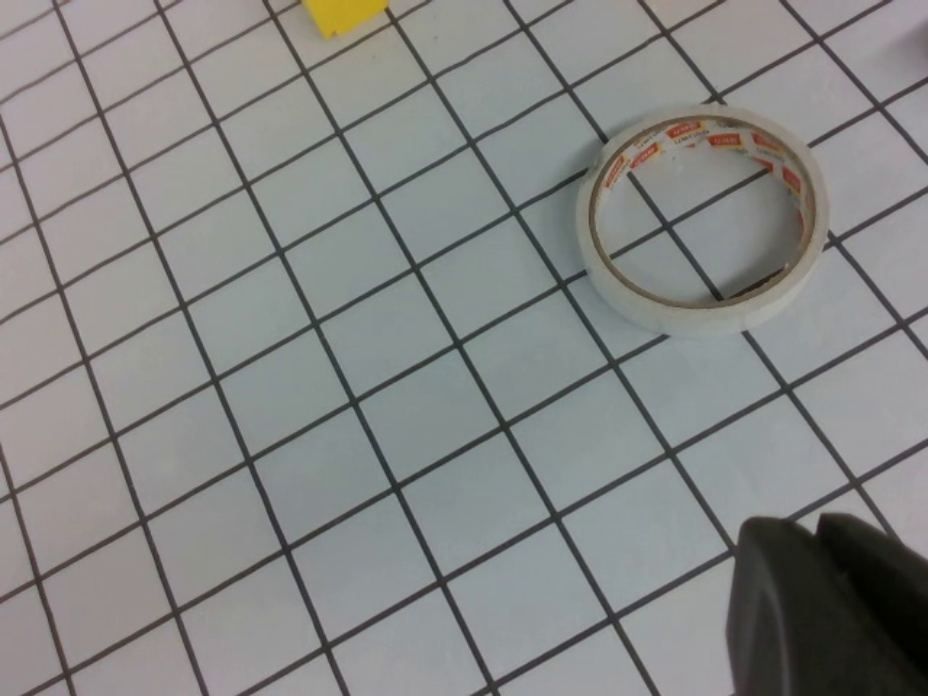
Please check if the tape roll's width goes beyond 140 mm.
no
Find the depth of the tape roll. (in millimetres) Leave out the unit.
343
